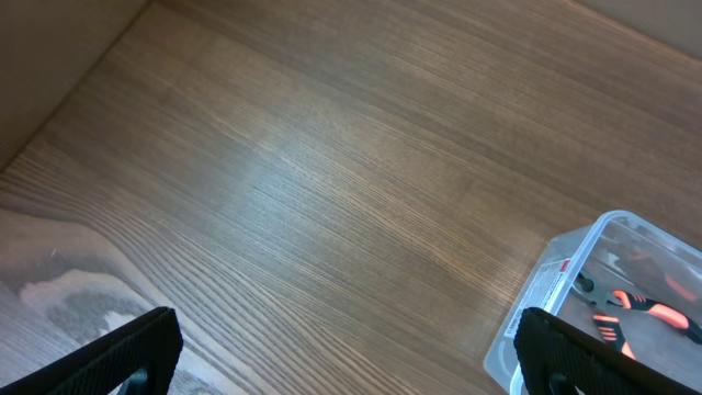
how far forward must the claw go to be level with the pliers at pixel [603, 297]
Reply in plain English. 8.3 inches or so.
How far left or right should I steer the arm to line up with the pliers at pixel [603, 297]? Reply in plain English. Close to 10.3 inches right.
